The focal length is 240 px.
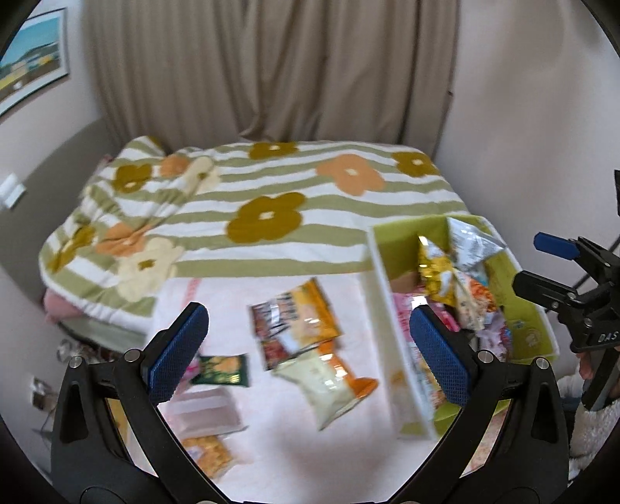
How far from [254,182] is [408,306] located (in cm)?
86.5

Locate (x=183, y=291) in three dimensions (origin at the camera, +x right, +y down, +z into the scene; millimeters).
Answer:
(-258, 105, 426)

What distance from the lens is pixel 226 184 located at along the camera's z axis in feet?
3.334

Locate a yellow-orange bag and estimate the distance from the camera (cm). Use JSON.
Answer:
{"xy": [298, 318], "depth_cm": 32.4}

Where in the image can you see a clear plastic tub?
(205, 410)

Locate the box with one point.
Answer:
(519, 310)

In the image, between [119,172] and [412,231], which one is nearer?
[412,231]

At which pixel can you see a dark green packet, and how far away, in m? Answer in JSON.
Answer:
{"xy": [220, 370], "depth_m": 0.322}

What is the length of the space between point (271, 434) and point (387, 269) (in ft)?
1.093

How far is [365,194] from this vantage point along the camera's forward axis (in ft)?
2.950

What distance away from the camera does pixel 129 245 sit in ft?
2.374

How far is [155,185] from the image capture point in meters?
0.895

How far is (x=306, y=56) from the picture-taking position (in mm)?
915

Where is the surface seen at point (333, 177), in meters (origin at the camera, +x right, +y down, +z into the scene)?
(0.093, -0.249, 0.938)

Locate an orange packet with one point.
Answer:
[209, 457]

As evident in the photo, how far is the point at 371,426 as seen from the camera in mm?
260

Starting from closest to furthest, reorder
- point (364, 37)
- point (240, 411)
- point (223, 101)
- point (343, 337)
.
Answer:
point (240, 411)
point (343, 337)
point (364, 37)
point (223, 101)

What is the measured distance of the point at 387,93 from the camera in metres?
1.050

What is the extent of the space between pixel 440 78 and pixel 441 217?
1172mm

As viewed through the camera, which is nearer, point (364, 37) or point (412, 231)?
point (412, 231)

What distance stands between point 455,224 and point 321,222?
0.468 metres

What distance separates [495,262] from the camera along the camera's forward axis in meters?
0.342

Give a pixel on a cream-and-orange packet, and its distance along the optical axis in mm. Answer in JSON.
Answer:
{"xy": [329, 384], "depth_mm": 268}
